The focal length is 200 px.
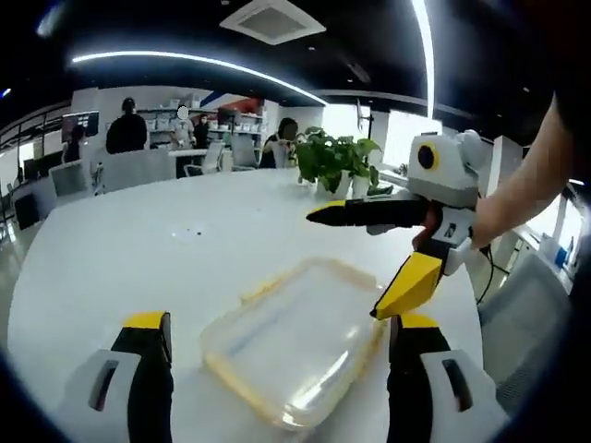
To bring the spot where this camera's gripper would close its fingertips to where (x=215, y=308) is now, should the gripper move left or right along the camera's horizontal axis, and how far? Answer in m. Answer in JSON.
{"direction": "left", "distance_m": 0.092}

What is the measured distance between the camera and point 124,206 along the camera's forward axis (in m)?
0.470

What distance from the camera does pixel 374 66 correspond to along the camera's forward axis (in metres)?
2.891

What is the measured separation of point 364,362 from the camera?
0.167 m

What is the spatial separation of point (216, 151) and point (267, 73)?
2.833m

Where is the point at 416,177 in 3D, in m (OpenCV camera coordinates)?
(0.132, -0.048, 0.167)

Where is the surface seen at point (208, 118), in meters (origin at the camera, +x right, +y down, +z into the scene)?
(-2.079, -2.696, 4.181)

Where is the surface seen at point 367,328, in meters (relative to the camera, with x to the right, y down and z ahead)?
(0.103, 0.137, 0.215)

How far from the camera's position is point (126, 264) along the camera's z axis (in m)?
0.251

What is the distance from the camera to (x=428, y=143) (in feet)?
0.458

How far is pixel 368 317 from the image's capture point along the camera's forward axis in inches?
9.19

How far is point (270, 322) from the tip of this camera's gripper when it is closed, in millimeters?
117

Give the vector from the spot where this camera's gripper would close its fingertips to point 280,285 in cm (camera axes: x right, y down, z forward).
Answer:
(-1.1, 4.2, 16.0)

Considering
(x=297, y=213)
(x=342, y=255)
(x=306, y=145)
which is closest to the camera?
(x=342, y=255)

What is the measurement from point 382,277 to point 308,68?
193.04 inches

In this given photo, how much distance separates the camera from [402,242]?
48.0 centimetres

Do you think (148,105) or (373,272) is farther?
(148,105)

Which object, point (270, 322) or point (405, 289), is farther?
point (270, 322)

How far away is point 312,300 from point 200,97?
18.771 ft

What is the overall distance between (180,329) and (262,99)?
654.9 centimetres

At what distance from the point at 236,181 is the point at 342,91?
5.270 m

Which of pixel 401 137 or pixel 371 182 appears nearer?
pixel 371 182

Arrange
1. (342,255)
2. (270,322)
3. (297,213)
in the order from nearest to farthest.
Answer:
(270,322), (342,255), (297,213)

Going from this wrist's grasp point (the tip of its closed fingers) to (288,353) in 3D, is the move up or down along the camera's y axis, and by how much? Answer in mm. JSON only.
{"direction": "down", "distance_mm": 89}

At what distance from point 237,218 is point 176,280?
0.865 ft

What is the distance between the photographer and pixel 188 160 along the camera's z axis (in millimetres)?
3008

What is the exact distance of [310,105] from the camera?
5450 mm
